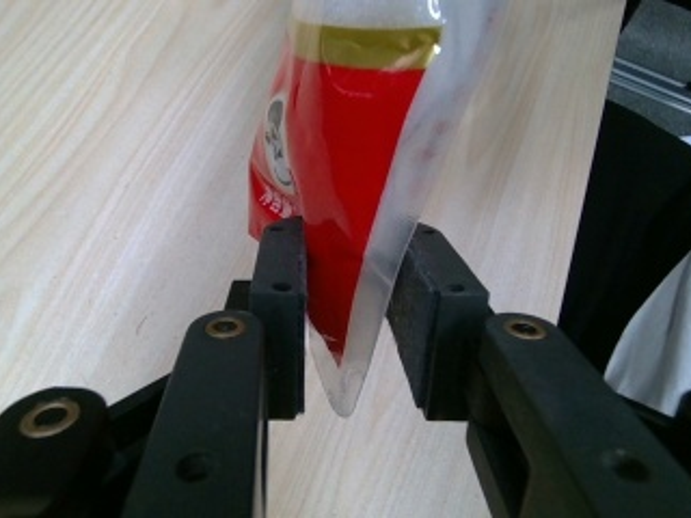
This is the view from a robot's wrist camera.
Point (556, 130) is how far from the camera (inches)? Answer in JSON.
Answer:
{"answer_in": 11.2}
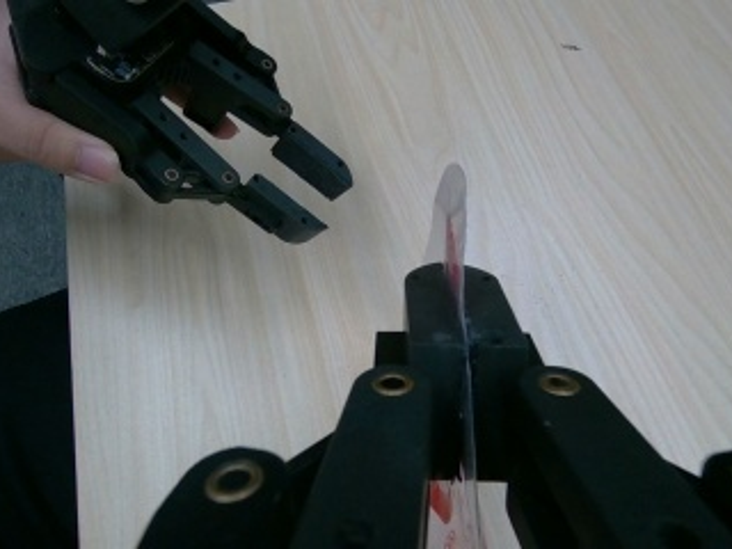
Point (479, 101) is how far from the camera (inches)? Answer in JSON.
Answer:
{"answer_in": 14.1}
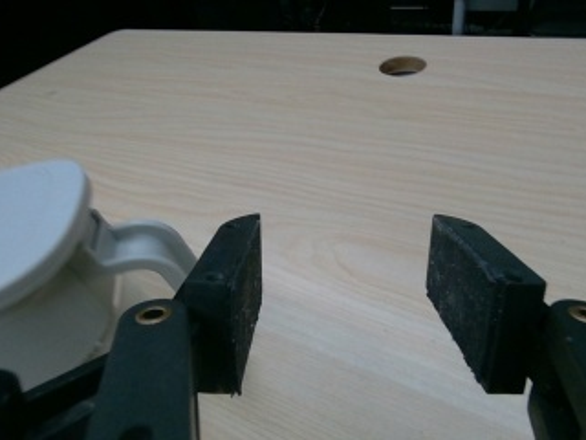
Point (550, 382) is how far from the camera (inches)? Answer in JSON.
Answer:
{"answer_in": 2.5}
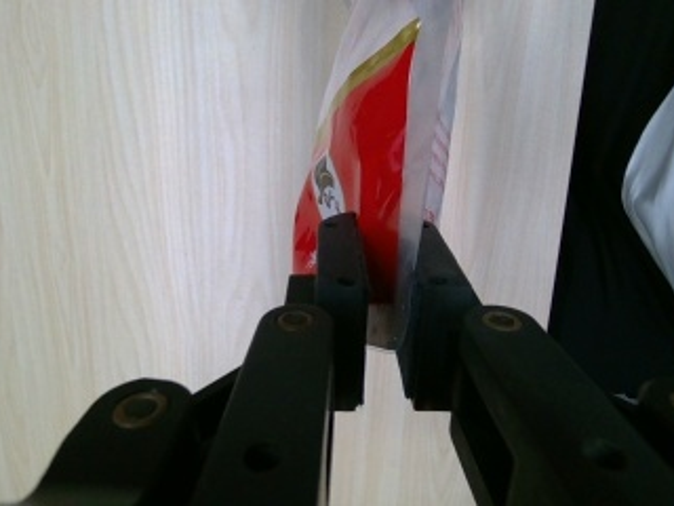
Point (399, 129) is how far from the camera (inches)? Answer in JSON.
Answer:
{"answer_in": 3.9}
